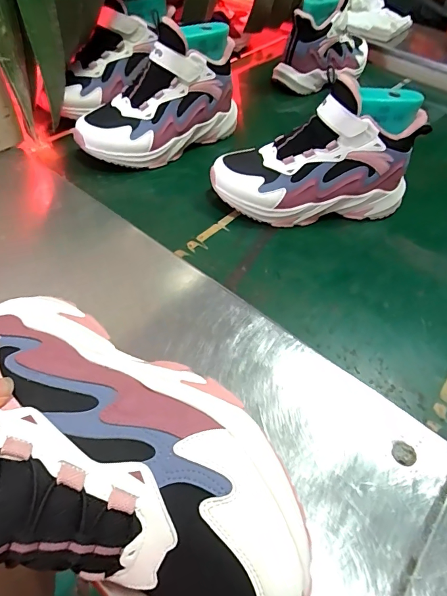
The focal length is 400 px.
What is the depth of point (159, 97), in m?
0.523
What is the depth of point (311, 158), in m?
0.453
